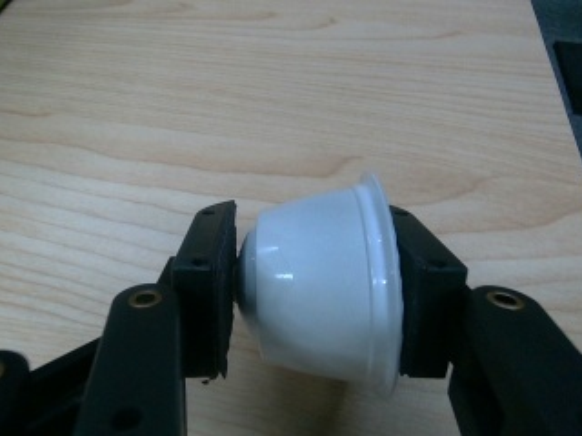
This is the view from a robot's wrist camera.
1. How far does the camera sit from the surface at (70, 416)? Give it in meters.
0.060 m
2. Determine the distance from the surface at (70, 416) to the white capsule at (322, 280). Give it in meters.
0.050 m
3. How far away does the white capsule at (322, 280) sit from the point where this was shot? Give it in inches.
3.2 in
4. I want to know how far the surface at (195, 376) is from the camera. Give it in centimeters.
7.8 cm
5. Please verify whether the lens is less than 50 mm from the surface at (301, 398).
no
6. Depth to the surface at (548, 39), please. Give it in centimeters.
133.2 cm
